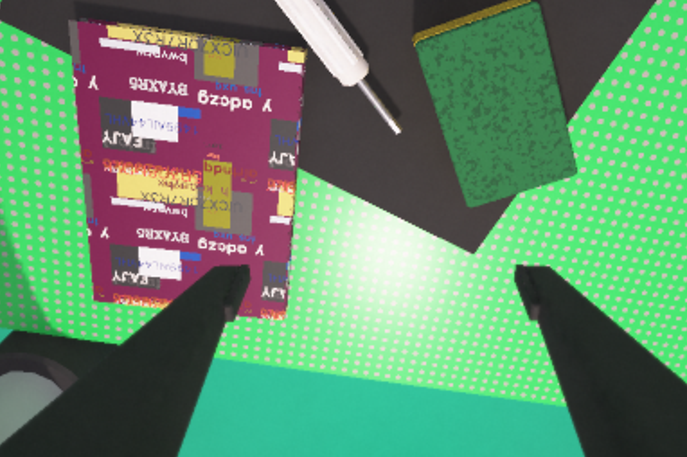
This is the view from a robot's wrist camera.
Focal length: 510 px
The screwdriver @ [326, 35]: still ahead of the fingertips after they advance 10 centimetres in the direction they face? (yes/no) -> Yes.
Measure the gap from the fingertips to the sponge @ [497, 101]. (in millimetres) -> Roughly 177 millimetres.
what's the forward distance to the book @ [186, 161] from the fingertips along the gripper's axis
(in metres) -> Roughly 0.186 metres.
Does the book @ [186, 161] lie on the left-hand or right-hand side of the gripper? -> Left.
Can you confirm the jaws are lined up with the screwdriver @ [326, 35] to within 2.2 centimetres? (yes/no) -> No.
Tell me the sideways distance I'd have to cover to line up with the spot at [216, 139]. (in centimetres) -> 10.6 centimetres to the left.
